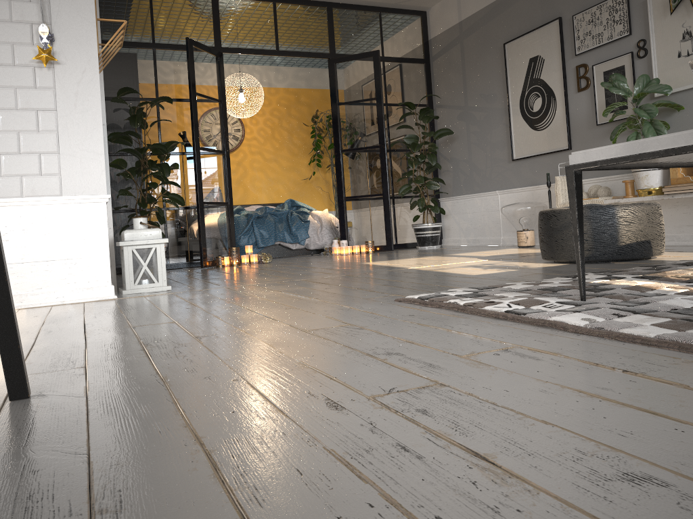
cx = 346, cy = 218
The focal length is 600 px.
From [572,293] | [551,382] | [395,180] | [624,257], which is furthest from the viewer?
[395,180]

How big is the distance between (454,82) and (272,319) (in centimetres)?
558

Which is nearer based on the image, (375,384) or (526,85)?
(375,384)

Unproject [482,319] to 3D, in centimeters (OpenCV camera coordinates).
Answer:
(42, 31, 184)

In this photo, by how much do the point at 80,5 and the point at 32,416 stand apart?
2.91m

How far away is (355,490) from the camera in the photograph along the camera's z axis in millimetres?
714

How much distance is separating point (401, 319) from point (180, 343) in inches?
27.8

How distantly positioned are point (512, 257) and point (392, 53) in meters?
3.79

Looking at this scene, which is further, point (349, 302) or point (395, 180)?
point (395, 180)

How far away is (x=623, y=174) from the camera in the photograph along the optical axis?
16.5ft

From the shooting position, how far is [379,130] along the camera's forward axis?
6.85 meters

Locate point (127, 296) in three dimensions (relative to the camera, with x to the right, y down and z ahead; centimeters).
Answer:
(-127, 45, 347)

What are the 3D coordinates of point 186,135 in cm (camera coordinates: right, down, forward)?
(-170, -89, 637)

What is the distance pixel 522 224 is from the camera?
18.7 feet

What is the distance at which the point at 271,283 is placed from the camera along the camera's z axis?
3.69 m

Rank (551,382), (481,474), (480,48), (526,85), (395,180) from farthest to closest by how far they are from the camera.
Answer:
(395,180)
(480,48)
(526,85)
(551,382)
(481,474)

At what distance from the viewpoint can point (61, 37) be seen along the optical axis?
11.0ft

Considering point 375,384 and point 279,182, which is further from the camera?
point 279,182

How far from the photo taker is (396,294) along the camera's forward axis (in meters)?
2.68

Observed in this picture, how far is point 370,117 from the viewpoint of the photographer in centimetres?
690

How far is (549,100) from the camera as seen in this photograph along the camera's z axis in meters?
5.72

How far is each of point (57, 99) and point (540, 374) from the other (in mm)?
3081

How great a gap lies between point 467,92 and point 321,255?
8.40 feet
